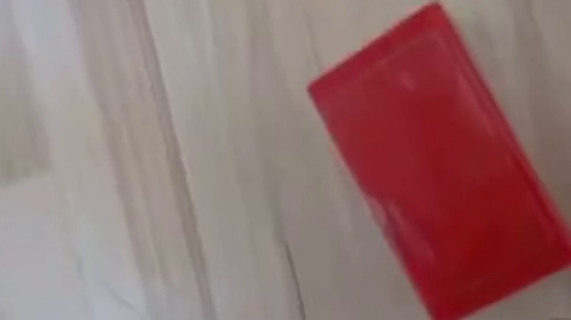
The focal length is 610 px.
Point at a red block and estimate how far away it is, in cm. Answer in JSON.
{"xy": [440, 161], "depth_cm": 12.6}
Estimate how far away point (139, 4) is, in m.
0.169
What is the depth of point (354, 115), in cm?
13.2
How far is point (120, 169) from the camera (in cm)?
17.8
